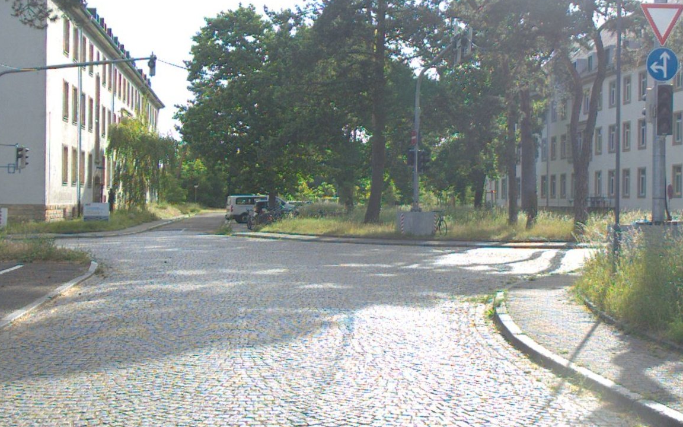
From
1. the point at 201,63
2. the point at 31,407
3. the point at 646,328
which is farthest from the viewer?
the point at 201,63

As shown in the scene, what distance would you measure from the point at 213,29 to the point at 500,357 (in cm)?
5114

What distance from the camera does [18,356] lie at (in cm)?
967

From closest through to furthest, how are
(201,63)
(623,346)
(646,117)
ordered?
(623,346), (201,63), (646,117)

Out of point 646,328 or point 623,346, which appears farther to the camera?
point 646,328

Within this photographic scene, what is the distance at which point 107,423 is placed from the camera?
6.70 meters

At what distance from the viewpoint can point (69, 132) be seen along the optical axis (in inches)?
2157

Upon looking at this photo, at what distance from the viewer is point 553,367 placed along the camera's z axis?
954cm

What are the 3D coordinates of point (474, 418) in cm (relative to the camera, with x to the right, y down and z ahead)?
(99, 146, 723)

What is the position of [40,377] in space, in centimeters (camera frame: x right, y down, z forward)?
(-265, 138, 841)

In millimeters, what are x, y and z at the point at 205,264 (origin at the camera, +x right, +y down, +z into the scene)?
(-3249, 1152, 22815)

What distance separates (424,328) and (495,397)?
13.8 feet

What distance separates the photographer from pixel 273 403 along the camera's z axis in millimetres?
7411

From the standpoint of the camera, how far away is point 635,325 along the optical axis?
11.2 m

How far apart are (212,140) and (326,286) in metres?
42.0

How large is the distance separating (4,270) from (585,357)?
13438 millimetres

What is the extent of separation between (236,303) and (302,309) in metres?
1.26

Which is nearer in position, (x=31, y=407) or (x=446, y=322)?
(x=31, y=407)

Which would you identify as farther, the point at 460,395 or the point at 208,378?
the point at 208,378

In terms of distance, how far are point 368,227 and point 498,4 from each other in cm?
1193

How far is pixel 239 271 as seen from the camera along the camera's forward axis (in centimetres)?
2013

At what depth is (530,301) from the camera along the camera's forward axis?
48.9ft

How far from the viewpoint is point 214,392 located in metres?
7.64
